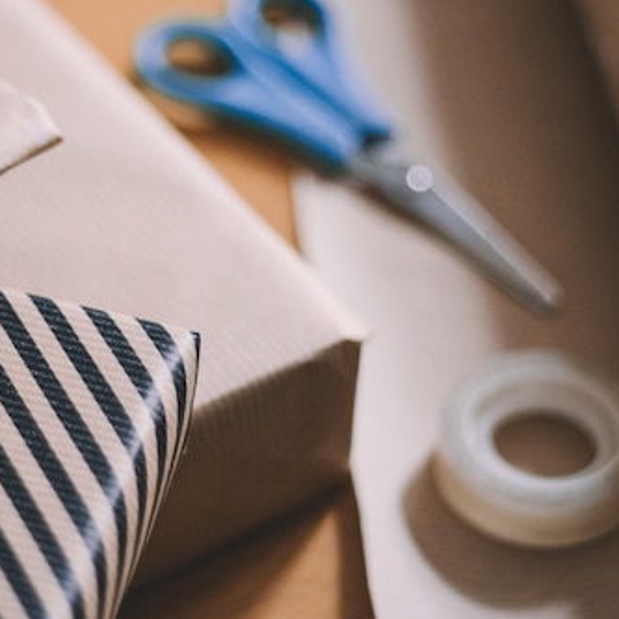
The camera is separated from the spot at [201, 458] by 40.7cm.
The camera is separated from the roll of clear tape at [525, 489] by 42.3cm.
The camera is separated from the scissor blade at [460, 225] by 48.3cm.
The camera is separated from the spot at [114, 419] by 35.5cm.
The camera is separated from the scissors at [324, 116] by 50.3cm.
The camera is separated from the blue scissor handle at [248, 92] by 50.1cm.
